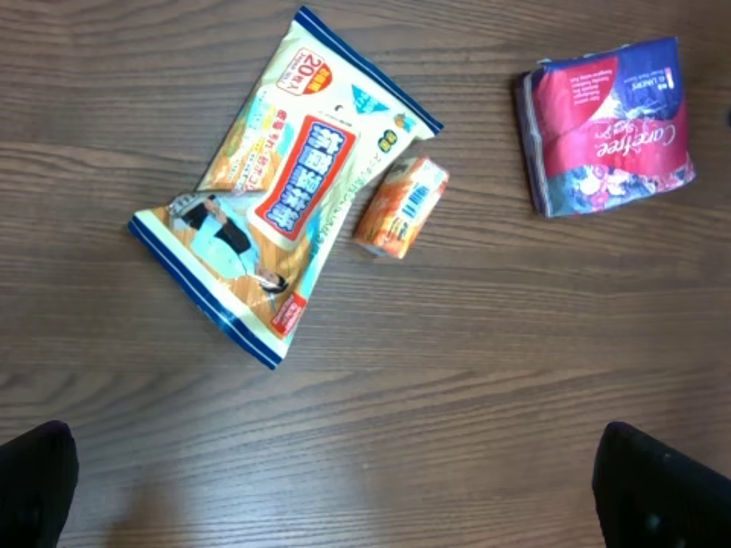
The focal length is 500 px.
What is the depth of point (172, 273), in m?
0.331
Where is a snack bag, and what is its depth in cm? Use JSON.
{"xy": [241, 236], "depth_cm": 33.5}
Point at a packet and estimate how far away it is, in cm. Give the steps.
Location: (413, 183)
Endpoints: (373, 251), (429, 160)
Size in the image = sqrt((429 - 373)^2 + (251 - 160)^2) = 107 px
True size ≈ 7.9 cm
Depth = focal length * true size / size in the image = 500 * 7.9 / 107 = 36.9 cm
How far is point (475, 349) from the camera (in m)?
0.432
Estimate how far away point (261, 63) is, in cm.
37.2
